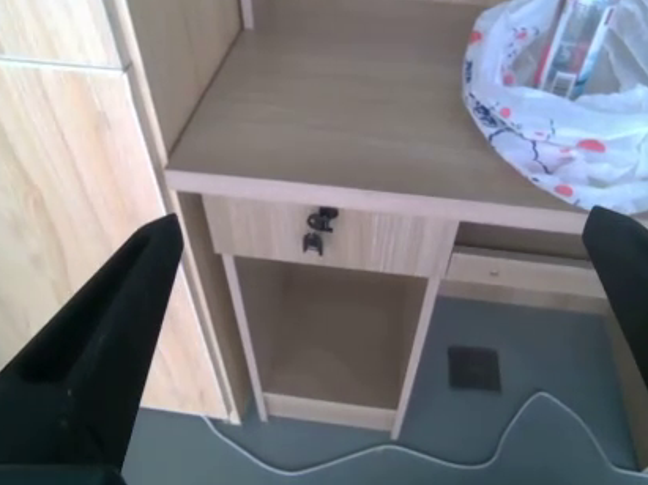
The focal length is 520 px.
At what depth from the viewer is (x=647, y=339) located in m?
0.10

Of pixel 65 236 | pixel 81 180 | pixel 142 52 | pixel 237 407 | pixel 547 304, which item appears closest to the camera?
pixel 142 52

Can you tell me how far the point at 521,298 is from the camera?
118.2 cm

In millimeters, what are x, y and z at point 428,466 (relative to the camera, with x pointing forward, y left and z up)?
(969, -197, -426)

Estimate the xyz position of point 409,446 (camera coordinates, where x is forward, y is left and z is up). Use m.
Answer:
(0.992, -0.165, -0.396)

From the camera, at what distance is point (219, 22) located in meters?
0.65

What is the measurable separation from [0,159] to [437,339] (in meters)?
0.88

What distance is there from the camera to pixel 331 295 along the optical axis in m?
1.07

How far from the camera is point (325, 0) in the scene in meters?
0.78

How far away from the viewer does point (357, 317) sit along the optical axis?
1.04 m

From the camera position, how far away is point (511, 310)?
117.9 cm

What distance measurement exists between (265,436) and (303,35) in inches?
28.57

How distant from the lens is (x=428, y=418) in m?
1.02

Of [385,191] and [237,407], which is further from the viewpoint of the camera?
[237,407]

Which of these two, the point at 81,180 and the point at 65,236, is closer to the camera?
the point at 81,180

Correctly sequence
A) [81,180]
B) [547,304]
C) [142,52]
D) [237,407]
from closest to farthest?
1. [142,52]
2. [81,180]
3. [237,407]
4. [547,304]

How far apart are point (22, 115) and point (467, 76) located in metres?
0.45

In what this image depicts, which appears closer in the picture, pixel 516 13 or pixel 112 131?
pixel 112 131

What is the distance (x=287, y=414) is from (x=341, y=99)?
0.64 meters

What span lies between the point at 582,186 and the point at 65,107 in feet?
1.62

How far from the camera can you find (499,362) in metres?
1.10

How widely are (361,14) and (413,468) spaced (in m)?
0.79

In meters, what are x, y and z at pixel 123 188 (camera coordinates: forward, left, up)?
(0.561, 0.214, 0.057)
